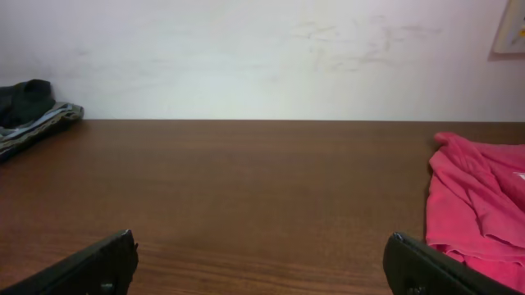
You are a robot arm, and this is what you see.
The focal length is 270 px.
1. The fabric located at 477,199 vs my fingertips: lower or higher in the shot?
The fabric located at 477,199 is higher in the shot.
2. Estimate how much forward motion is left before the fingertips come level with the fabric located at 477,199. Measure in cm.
21.1 cm from the fingertips.
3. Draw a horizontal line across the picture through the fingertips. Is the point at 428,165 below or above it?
In the picture, the point at 428,165 is above the fingertips.
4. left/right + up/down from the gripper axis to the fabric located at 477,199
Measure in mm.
Move 278 mm right and 132 mm down.
